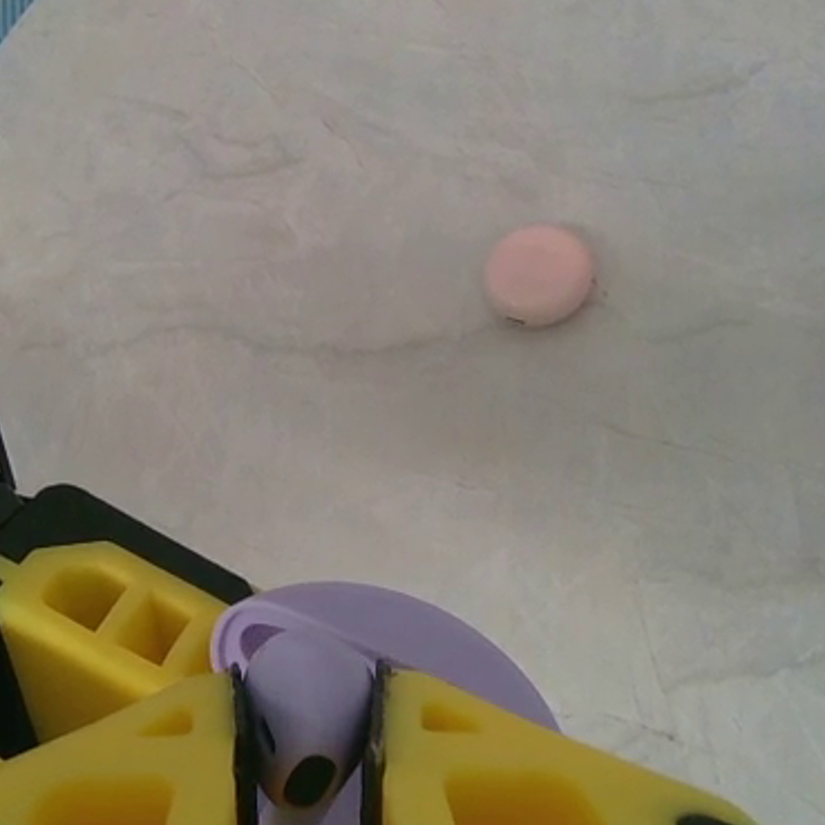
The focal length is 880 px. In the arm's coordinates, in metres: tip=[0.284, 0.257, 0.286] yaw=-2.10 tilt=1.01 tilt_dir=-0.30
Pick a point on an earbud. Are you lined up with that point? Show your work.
Earbud: pixel (307, 683)
Spot straight below the gripper: (307, 725)
Gap right in the picture ≈ 0.003 m
Gap up in the picture ≈ 0.002 m
Picture right, in the arm's axes = (cos(yaw), sin(yaw)) = (cos(-2.10), sin(-2.10)) = (-0.505, -0.863)
Picture up, in the arm's axes = (-sin(yaw), cos(yaw)) = (0.863, -0.505)
Move = gap right × picture right + gap up × picture up = 0.003 × (-0.505, -0.863) + 0.002 × (0.863, -0.505) = (0.000, -0.004) m
Goal = tip + move = (0.284, 0.257) + (0.000, -0.004) = (0.284, 0.253) m
Distance to move = √(0.000² + (-0.004)²) = 0.004 m
Lined up (within 0.02 m)? 0.004 < 0.02, so yes
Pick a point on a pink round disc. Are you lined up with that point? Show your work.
Pink round disc: pixel (539, 267)
Spot straight below the gripper: (307, 725)
Gap right in the picture ≈ 0.026 m
Gap up in the picture ≈ 0.232 m
Picture right, in the arm's axes = (cos(yaw), sin(yaw)) = (cos(-2.10), sin(-2.10)) = (-0.505, -0.863)
Picture up, in the arm's axes = (-sin(yaw), cos(yaw)) = (0.863, -0.505)
Move = gap right × picture right + gap up × picture up = 0.026 × (-0.505, -0.863) + 0.232 × (0.863, -0.505) = (0.187, -0.140) m
Goal = tip + move = (0.284, 0.257) + (0.187, -0.140) = (0.471, 0.117) m
Distance to move = √(0.187² + (-0.140)²) = 0.234 m
Lined up (within 0.02 m)? 0.234 ≥ 0.02, so no
